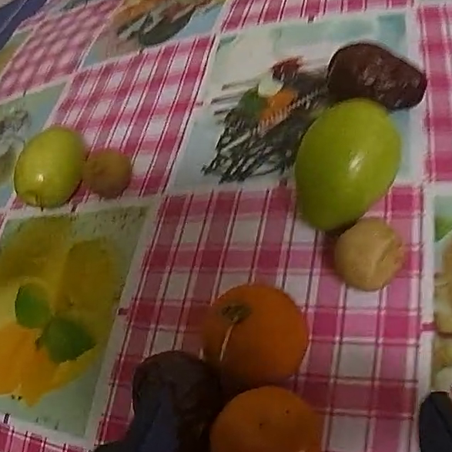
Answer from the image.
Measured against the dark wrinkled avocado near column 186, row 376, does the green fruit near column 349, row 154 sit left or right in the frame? Right.
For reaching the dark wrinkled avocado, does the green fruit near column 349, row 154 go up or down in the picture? Down.
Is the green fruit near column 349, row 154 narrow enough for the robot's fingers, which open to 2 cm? No.
